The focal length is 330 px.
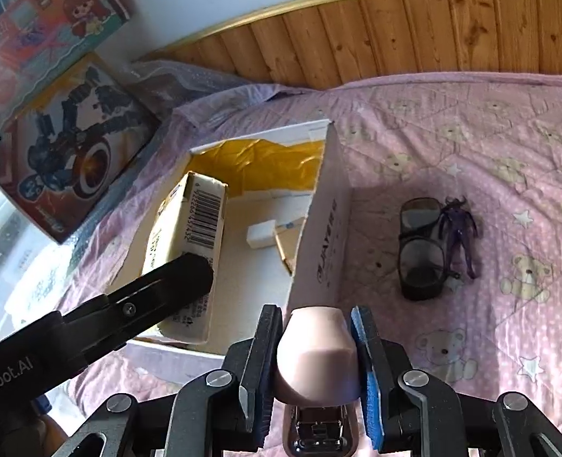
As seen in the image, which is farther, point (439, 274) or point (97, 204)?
point (97, 204)

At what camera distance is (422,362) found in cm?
27.2

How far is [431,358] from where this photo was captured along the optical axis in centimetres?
27.2

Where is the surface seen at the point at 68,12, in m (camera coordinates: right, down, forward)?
(-0.601, -0.583, 0.632)

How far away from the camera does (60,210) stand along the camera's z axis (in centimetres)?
70.8

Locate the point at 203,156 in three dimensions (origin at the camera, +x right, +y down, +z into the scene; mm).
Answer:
(-117, -108, 485)

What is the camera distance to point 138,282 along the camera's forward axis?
0.115 metres

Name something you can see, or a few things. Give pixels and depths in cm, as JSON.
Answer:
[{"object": "pink stapler", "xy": [317, 360], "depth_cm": 8.8}, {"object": "purple figurine", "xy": [461, 230], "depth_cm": 34.0}, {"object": "box", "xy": [322, 227], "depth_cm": 31.8}]

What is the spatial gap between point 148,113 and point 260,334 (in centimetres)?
92.3

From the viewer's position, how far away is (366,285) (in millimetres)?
357

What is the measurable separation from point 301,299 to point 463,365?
0.544ft

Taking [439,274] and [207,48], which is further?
[207,48]

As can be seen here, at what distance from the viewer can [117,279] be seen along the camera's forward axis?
34.6 centimetres

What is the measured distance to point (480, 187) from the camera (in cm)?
38.5

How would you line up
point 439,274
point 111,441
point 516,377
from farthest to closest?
point 439,274 > point 516,377 > point 111,441

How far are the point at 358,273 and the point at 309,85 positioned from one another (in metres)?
0.561

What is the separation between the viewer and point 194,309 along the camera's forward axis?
129 millimetres

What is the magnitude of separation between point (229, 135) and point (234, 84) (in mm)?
185
